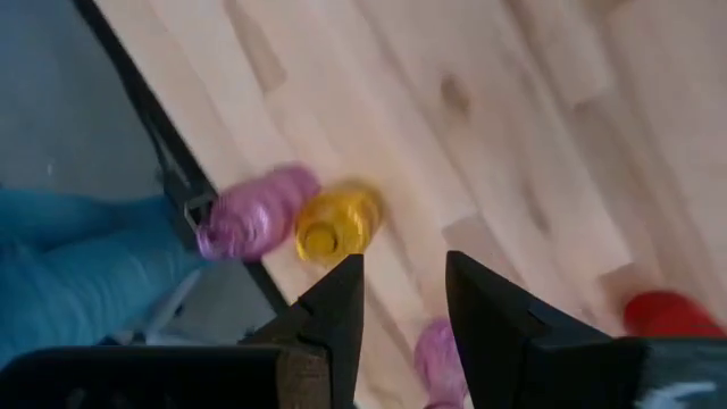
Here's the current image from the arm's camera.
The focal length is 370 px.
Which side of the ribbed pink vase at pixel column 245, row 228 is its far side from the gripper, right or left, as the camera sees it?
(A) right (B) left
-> (B) left
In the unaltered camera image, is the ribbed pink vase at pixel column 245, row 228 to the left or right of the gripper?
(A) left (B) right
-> (A) left
